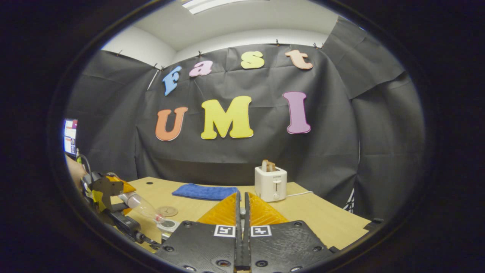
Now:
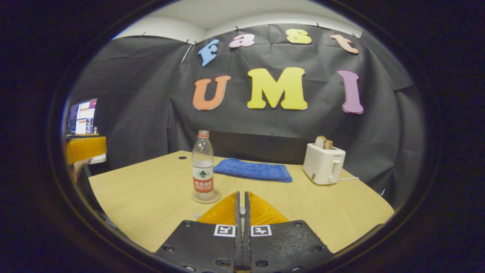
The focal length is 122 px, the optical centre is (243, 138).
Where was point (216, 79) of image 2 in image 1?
[175, 110]
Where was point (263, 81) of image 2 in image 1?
[214, 113]
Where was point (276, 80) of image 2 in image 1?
[225, 111]
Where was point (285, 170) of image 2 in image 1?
[236, 191]
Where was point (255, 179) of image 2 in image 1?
[208, 201]
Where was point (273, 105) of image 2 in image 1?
[222, 135]
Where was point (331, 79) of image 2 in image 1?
[277, 103]
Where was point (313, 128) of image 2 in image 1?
[260, 153]
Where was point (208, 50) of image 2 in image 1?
[171, 78]
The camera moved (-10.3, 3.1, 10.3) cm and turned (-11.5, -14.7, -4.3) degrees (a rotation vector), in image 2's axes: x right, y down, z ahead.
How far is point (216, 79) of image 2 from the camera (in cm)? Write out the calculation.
Same point in image 1: (175, 110)
Lens distortion: too large to triangulate
Depth by eye: about 85.0 cm
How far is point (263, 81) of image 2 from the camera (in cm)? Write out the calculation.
Same point in image 1: (214, 113)
Lens distortion: too large to triangulate
Depth by eye: about 70.3 cm
